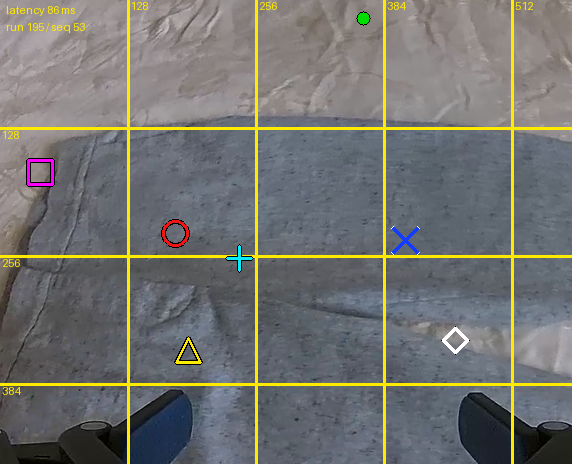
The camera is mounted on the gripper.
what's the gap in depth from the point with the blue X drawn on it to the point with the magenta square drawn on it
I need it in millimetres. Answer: 82
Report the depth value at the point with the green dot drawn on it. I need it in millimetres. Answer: 524
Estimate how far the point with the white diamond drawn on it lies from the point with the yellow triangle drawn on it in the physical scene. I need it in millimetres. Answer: 186
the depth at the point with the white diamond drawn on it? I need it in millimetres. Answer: 311
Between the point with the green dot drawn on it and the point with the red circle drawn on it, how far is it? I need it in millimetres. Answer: 341
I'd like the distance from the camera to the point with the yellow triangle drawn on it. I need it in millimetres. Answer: 320
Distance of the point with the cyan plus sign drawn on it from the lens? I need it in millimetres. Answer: 364
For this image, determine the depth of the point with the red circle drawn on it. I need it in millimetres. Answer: 382
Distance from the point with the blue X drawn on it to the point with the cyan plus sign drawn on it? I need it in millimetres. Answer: 127
